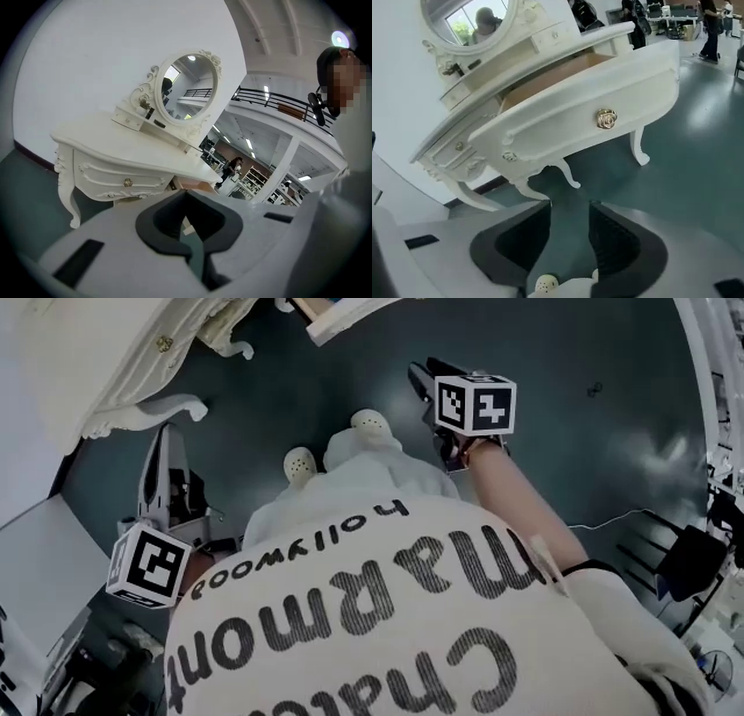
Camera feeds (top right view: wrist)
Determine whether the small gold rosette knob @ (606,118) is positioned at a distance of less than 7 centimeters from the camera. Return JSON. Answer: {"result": false}
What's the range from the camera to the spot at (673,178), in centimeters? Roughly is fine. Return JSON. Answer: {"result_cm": 57}
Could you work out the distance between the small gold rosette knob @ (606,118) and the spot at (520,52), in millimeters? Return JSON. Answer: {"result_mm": 591}
